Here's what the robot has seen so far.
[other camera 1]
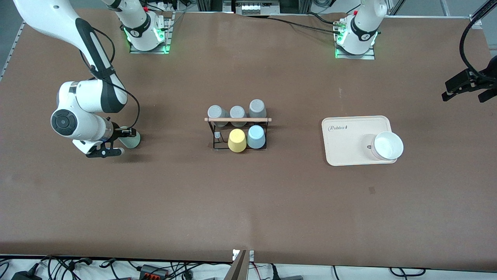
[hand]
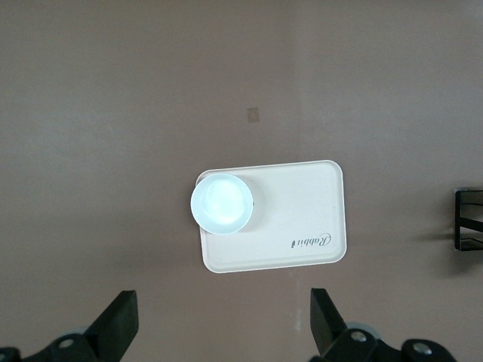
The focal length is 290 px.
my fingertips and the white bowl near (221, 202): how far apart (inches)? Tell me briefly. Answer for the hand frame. The straight-line distance between the gripper tips and the white bowl near (221, 202) is 17.0 in.
